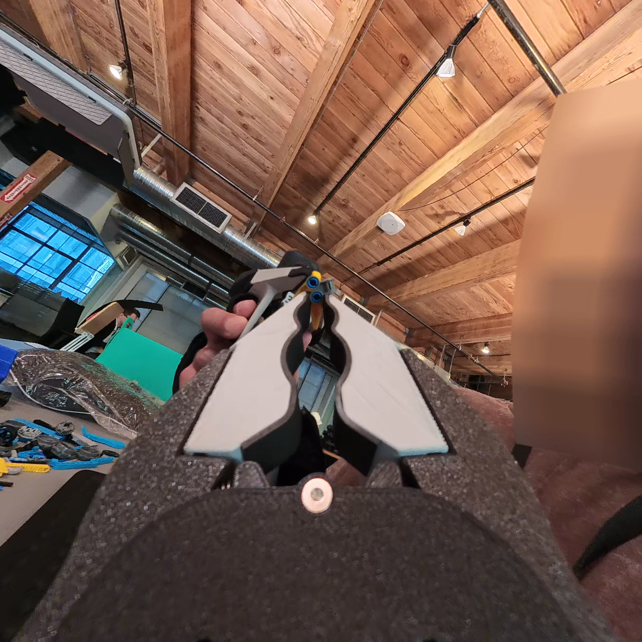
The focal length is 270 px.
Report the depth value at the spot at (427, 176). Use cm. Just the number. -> 249.0
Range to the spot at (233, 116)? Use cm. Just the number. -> 293.4
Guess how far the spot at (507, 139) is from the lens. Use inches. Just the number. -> 71.6
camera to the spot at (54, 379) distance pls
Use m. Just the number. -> 0.651
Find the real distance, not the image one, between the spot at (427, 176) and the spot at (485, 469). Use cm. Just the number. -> 294.5
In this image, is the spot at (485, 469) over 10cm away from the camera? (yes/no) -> No.
